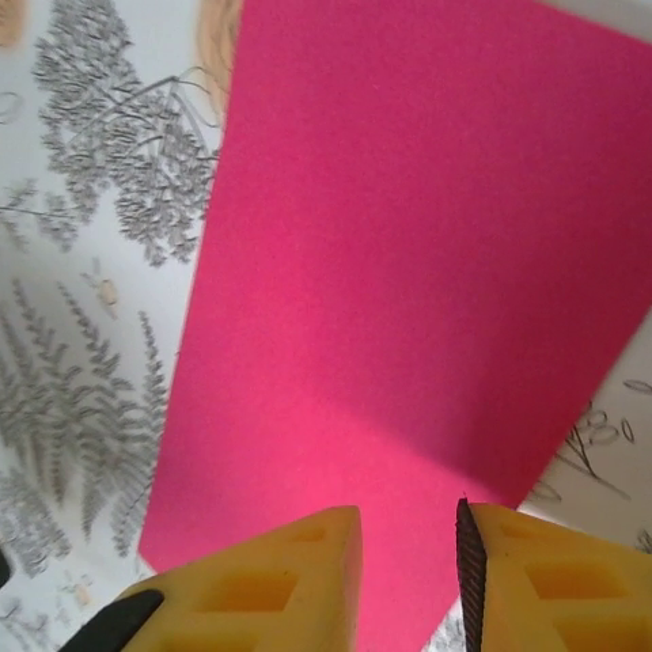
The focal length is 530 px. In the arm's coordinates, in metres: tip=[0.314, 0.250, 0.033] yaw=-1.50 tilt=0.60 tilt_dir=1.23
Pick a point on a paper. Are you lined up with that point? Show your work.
Paper: pixel (443, 272)
Spot straight below the gripper: (456, 485)
Error right in the picture ≈ -0.002 m
Error up in the picture ≈ 0.043 m
Picture right, in the arm's axes = (cos(yaw), sin(yaw)) = (cos(-1.50), sin(-1.50)) = (0.071, -0.997)
Picture up, in the arm's axes = (-sin(yaw), cos(yaw)) = (0.997, 0.071)
Move = error right · picture right + error up · picture up = -0.002 · (0.071, -0.997) + 0.043 · (0.997, 0.071) = (0.043, 0.005) m
Goal = tip + move = (0.314, 0.250) + (0.043, 0.005) = (0.357, 0.255) m
Distance to move = √(0.043² + 0.005²) = 0.043 m
Lined up (within 0.02 m)? 0.043 ≥ 0.02, so no
